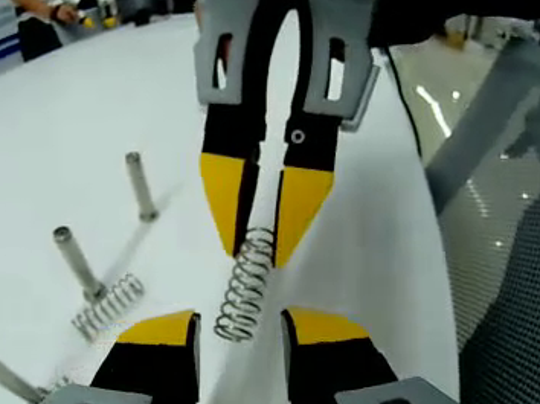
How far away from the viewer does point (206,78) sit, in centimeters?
13.2

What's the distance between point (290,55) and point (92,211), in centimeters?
54.2

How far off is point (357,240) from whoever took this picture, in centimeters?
23.5

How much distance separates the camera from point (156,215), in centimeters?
25.4

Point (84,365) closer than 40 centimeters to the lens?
Yes.

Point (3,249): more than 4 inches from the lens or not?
Yes.

